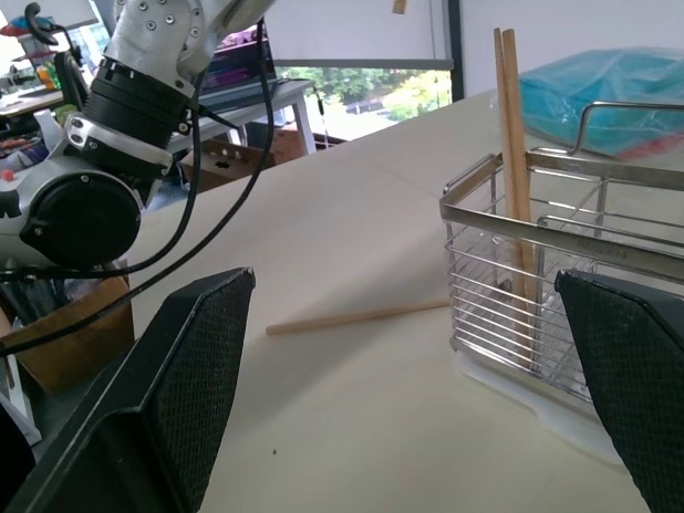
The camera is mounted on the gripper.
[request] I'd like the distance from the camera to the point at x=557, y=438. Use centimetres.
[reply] Approx. 27 cm.
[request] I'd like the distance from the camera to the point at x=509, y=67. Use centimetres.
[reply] Approx. 29 cm.
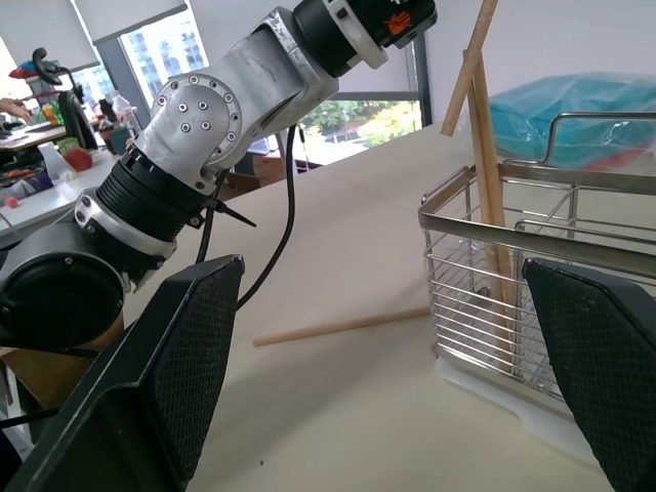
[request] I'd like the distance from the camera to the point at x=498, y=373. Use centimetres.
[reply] Approx. 28 cm.
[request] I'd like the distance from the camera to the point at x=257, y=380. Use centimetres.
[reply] Approx. 34 cm.
